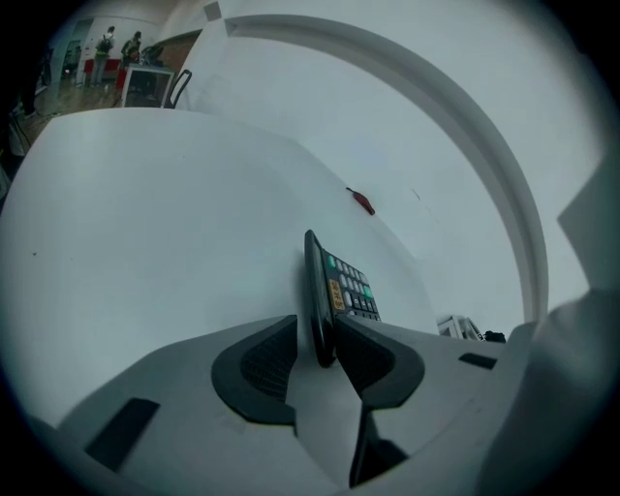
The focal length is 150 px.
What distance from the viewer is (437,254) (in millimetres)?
622

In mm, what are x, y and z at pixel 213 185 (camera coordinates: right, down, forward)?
(-125, -80, 161)

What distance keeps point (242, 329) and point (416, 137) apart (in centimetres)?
82.6

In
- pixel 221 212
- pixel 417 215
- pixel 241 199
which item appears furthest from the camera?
pixel 417 215

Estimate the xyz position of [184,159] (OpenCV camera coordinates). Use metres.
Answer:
(-0.177, -0.124, 0.149)

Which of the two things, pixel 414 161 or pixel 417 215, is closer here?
pixel 414 161

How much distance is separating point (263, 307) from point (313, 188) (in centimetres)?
32.8

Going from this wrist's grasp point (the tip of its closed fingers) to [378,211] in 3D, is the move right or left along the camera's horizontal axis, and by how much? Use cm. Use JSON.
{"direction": "right", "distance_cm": 33.2}

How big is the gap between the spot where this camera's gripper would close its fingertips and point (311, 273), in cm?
3.4

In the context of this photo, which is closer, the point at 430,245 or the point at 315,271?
the point at 315,271

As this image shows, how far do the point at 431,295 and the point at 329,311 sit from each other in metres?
0.97

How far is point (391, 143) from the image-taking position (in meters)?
0.53

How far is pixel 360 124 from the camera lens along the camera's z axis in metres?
0.54

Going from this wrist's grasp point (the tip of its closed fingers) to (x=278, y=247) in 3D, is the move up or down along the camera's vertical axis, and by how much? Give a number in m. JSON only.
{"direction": "up", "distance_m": 0.053}

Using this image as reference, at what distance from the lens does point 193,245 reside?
10.6 cm

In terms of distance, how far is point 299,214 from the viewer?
0.24 m

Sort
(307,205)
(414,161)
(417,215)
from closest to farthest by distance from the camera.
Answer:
1. (307,205)
2. (414,161)
3. (417,215)

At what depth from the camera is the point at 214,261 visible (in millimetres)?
112

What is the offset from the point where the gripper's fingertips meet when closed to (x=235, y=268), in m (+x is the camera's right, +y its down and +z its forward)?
(-0.074, -0.034, 0.011)

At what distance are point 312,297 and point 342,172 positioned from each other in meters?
0.72

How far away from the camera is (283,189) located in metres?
0.27

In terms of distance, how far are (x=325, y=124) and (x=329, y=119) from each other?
34mm

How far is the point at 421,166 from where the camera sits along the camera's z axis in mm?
508

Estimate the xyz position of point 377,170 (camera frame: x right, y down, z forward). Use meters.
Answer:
(0.313, -0.358, 0.606)

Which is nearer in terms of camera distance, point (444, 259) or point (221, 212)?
point (221, 212)

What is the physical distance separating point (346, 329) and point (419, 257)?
81.1cm

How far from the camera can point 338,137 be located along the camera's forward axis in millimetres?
609
